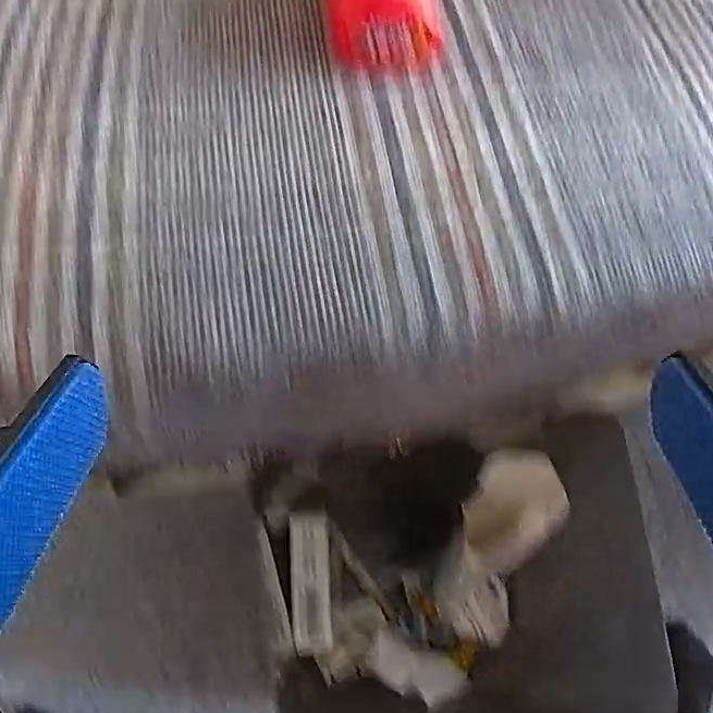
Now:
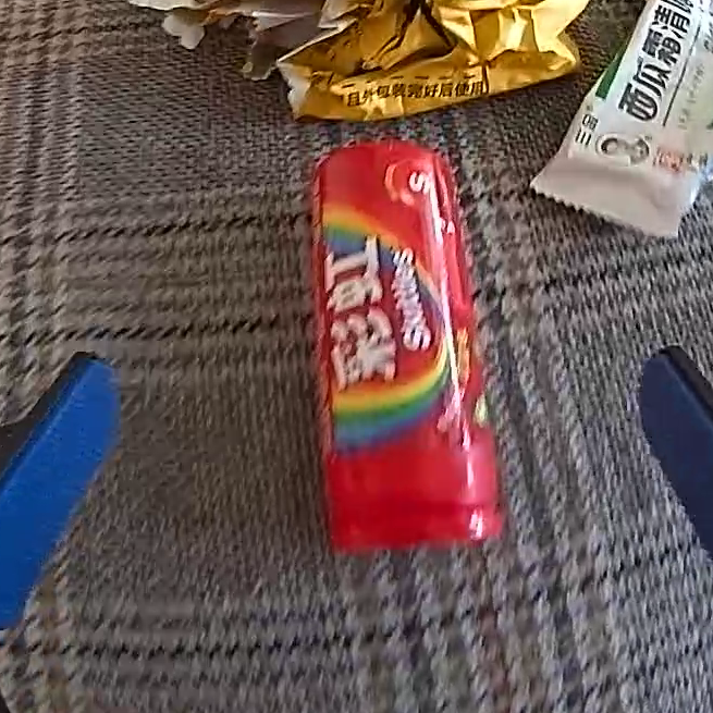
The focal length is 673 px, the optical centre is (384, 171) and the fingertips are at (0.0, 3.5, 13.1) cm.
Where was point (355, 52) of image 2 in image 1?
out of view
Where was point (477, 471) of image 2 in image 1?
[429, 7]
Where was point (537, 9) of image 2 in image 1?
out of view
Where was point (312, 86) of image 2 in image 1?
out of view
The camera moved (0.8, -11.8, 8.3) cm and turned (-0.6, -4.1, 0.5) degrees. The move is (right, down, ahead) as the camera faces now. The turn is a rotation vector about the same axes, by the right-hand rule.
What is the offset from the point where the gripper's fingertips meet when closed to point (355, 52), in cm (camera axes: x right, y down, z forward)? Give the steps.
Same point in image 1: out of view, so can't triangulate
Estimated depth ≈ 17.0 cm
Right of the camera = (x - centre x) · depth / focal length = (355 - 384) · 17.0 / 673 = -0.7 cm
Down from the camera = (y - centre y) · depth / focal length = (52 - 171) · 17.0 / 673 = -3.0 cm
From the fingertips = (right, down, depth) - fingertips = (-0.7, -3.0, 17.0) - (0.0, 3.5, 13.1) = (-0.7, -6.5, 3.9) cm
Between the fingers? no
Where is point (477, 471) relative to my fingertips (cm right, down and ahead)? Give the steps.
Same point in image 1: (429, 7)
Lens distortion: too large to triangulate
Estimated depth ≈ 11.9 cm
Right of the camera ≈ 1.8 cm
Down from the camera ≈ 5.8 cm
From the fingertips = (right, down, depth) - fingertips = (1.8, 5.8, 11.9) - (0.0, 3.5, 13.1) = (1.8, 2.3, -1.2) cm
Between the fingers? no
